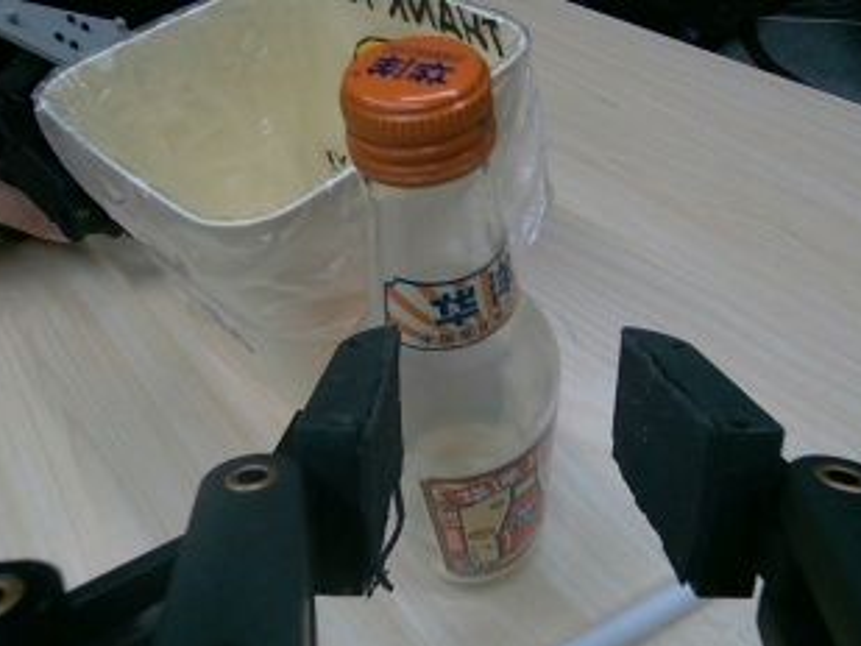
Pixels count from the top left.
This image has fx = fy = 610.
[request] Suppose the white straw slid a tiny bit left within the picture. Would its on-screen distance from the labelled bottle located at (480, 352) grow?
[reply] no
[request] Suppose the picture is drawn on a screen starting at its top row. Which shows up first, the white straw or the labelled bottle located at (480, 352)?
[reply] the labelled bottle
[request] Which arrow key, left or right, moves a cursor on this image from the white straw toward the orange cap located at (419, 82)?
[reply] left
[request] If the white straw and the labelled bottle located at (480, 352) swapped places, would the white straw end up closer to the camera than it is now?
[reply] yes
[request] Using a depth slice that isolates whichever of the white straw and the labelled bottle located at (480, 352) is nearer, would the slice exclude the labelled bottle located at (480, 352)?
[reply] no
